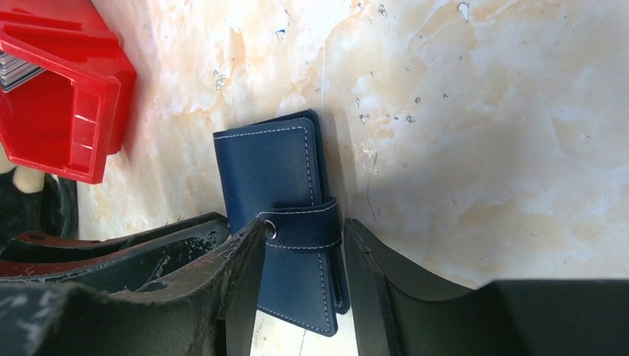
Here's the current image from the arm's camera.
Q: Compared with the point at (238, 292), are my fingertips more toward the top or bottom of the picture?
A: Top
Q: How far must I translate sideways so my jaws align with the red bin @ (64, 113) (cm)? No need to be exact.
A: left 24
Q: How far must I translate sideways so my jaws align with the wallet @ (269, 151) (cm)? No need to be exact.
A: left 2
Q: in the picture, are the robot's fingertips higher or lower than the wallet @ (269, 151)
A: Lower
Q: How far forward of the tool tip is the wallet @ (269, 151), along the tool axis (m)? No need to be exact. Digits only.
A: 0.03
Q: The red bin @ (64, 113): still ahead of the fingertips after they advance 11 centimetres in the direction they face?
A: Yes
